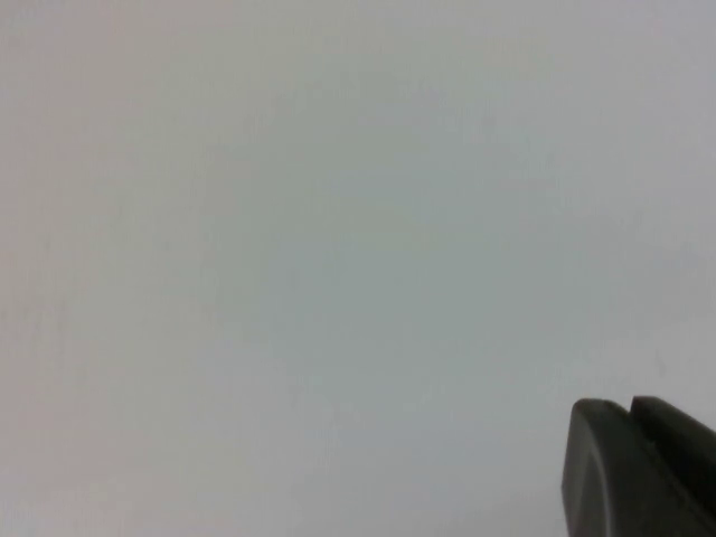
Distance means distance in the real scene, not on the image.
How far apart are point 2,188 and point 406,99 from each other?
327mm

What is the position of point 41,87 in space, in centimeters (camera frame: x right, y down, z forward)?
(-25.1, -14.8, 54.1)

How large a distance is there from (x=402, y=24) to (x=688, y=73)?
19.1cm

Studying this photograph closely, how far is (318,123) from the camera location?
0.491 m

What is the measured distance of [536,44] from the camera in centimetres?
45.9

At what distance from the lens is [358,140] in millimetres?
484

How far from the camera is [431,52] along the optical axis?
0.475m

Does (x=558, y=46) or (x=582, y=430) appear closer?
(x=582, y=430)

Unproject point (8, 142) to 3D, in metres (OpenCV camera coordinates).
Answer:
(-0.279, -0.106, 0.545)

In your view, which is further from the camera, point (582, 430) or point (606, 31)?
point (606, 31)

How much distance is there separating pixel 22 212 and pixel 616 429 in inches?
21.19

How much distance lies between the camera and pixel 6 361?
0.538 meters

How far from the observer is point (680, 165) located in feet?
1.427

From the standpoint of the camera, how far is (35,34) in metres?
0.545

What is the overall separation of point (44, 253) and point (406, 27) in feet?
1.063

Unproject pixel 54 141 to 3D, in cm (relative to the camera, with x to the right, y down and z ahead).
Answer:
(-23.9, -10.5, 53.6)

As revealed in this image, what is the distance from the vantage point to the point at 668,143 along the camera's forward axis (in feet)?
1.435

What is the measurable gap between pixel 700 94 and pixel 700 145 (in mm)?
33

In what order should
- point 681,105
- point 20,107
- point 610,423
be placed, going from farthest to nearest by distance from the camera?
point 20,107 > point 681,105 > point 610,423

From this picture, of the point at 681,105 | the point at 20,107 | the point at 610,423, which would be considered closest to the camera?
the point at 610,423

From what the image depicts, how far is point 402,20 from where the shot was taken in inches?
18.92

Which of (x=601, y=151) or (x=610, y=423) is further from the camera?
(x=601, y=151)
